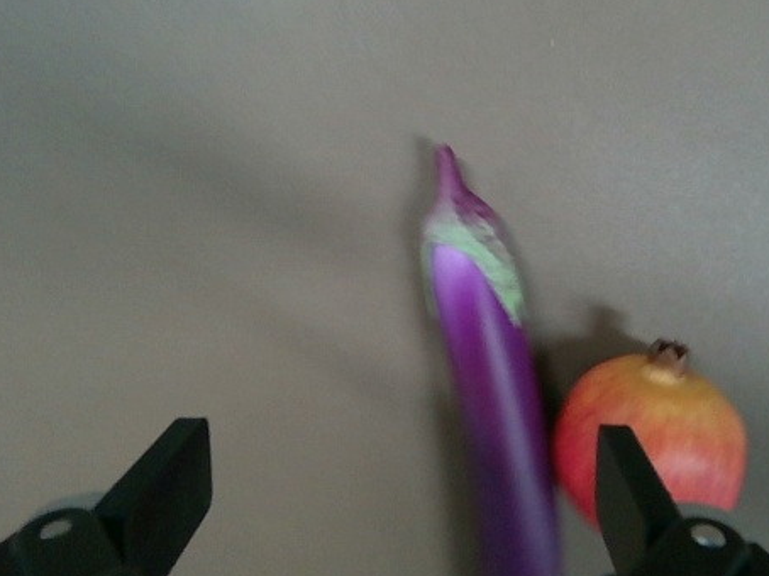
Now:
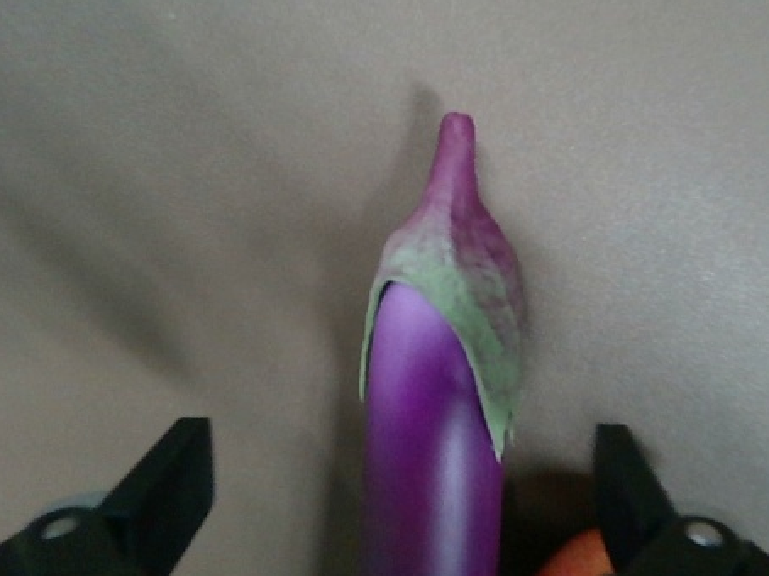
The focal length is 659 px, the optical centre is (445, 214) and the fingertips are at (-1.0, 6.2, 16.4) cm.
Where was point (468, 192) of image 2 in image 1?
[459, 185]
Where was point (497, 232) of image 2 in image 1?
[481, 203]
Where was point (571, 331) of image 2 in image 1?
[546, 250]
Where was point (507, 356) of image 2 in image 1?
[504, 266]
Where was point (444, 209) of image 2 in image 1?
[448, 197]
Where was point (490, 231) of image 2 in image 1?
[477, 203]
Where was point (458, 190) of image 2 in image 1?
[453, 186]
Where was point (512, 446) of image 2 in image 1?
[525, 318]
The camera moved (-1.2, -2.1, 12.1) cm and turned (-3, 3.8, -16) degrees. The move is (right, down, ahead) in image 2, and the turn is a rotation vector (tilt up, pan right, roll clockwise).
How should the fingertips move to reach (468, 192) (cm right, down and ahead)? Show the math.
In image 1: (459, 185)
Lens distortion: small
Corrected for the turn = (459, 185) rotated by (3, -3.8, 16) degrees = (428, 150)
Disparity in y = 150 − 192 = -42 px
Pixels from centre = 150 − 214 = -64 px
Depth = (focal length × move down − pixels from centre × move ahead) ÷ disparity = (659 × (-2.1) − (-64) × 12.1) ÷ (-42) = (-1383.9 − (-774.4)) ÷ (-42) = -609.5 ÷ (-42) = 14.5 cm
Right of the camera = (x − centre x) × depth ÷ focal length = (468 − 445) × 14.5 ÷ 659 = 0.5 cm
Down from the camera = (y − centre y) × depth ÷ focal length = (192 − 214) × 14.5 ÷ 659 = -0.5 cm
Offset = (right, down, depth) − fingertips = (0.5, -0.5, 14.5) − (-1.0, 6.2, 16.4) = (1.5, -6.7, -1.9) cm
Between the fingers? no
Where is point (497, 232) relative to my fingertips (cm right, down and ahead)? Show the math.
In image 1: (481, 203)
Lens distortion: small
Corrected for the turn = (481, 203) rotated by (3, -3.8, 16) degrees = (444, 173)
Disparity in y = 173 − 232 = -59 px
Pixels from centre = 173 − 214 = -41 px
Depth = (focal length × move down − pixels from centre × move ahead) ÷ disparity = (659 × (-2.1) − (-41) × 12.1) ÷ (-59) = (-1383.9 − (-496.1)) ÷ (-59) = -887.8 ÷ (-59) = 15.0 cm
Right of the camera = (x − centre x) × depth ÷ focal length = (497 − 445) × 15.0 ÷ 659 = 1.2 cm
Down from the camera = (y − centre y) × depth ÷ focal length = (232 − 214) × 15.0 ÷ 659 = 0.4 cm
Offset = (right, down, depth) − fingertips = (1.2, 0.4, 15.0) − (-1.0, 6.2, 16.4) = (2.2, -5.8, -1.4) cm
Between the fingers? no
